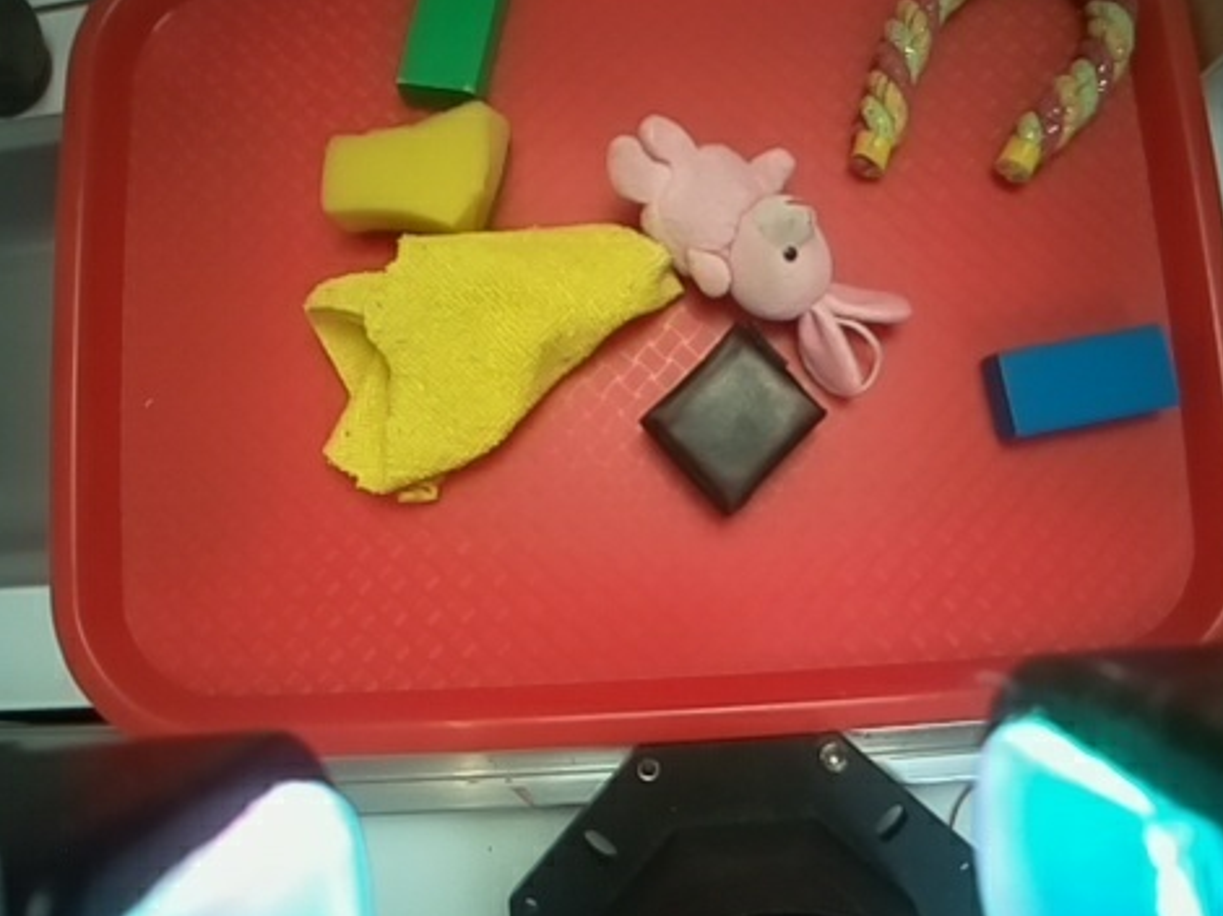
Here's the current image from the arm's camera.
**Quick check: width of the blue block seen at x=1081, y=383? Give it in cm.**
3.0 cm.

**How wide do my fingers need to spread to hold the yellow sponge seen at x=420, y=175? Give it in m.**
0.035 m.

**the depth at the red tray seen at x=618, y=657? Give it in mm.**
280 mm.

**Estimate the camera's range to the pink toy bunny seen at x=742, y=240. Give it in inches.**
10.3 in.

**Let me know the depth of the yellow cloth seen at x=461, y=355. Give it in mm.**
263 mm.

